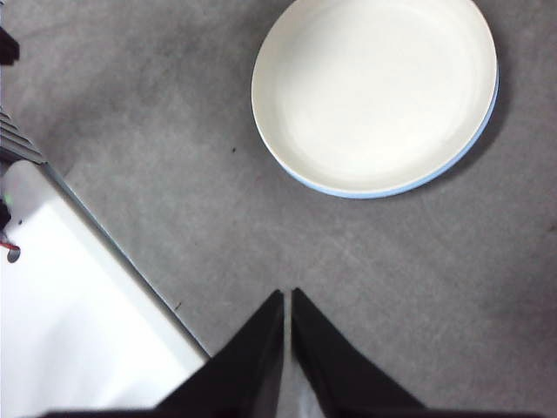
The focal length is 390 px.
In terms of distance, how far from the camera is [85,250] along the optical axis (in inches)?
16.20

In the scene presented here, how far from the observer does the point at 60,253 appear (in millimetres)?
420

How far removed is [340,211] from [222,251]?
0.116m

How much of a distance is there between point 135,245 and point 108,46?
26.5 cm

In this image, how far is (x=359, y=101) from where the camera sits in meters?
0.355

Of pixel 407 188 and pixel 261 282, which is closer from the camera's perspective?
pixel 407 188

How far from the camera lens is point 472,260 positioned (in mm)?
294

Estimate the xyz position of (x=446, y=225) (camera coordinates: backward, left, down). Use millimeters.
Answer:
(-307, -125, 14)

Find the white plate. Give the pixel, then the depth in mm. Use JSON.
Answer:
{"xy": [377, 86], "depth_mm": 353}

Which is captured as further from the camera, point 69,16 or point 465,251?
point 69,16

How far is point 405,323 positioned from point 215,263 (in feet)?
0.567

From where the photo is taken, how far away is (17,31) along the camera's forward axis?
1.849 feet

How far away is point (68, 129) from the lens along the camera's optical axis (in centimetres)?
47.5

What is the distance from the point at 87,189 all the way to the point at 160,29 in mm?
208

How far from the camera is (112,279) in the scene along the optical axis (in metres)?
0.391

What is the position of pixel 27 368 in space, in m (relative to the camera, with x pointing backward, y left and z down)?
(-0.394, 0.259, 0.162)

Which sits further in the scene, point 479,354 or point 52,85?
point 52,85

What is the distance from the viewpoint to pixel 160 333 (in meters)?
0.358
